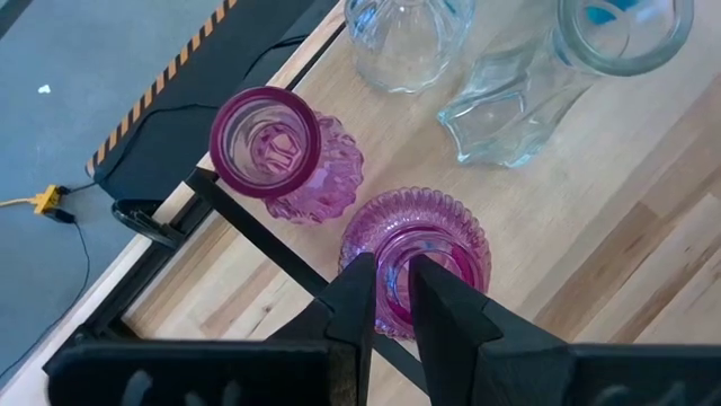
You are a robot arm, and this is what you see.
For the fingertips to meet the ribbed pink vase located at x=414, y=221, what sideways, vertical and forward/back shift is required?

Head 0.6 centimetres to the right, 1.1 centimetres up and 1.1 centimetres forward.

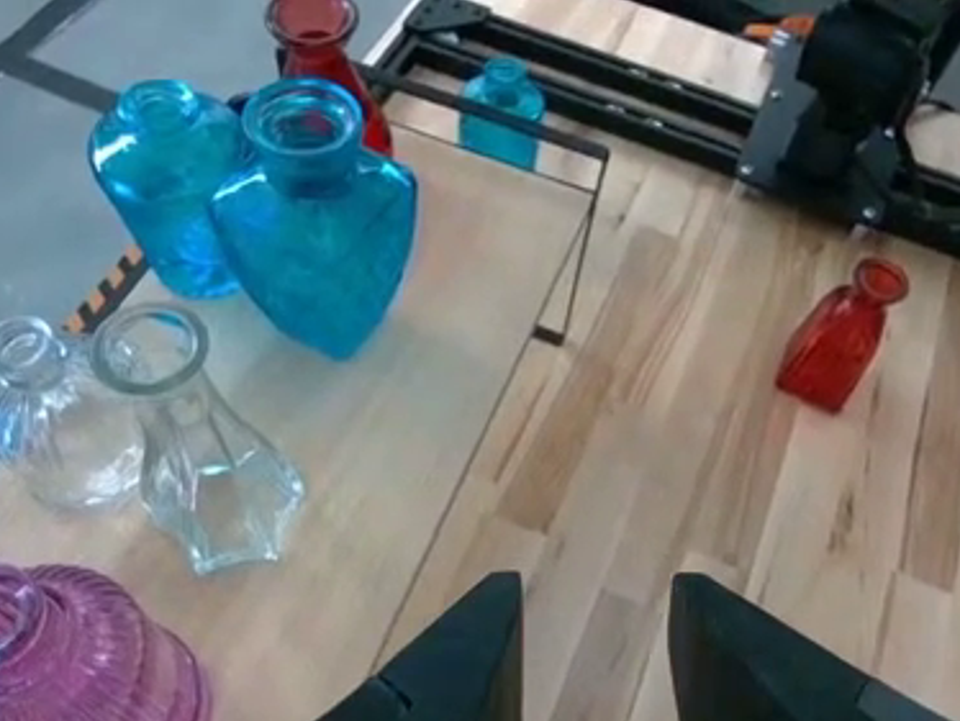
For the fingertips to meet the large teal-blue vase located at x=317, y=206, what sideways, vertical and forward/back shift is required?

Head 9.9 centimetres to the left, 3.9 centimetres up and 26.0 centimetres forward.

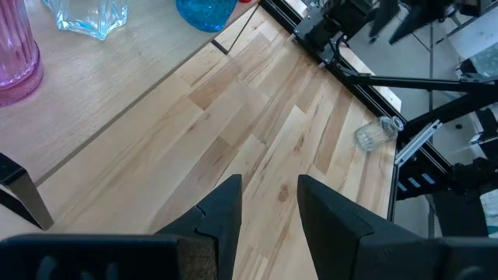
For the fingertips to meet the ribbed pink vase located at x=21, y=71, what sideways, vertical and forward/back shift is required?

Head 16.0 centimetres to the left, 4.3 centimetres up and 7.2 centimetres forward.

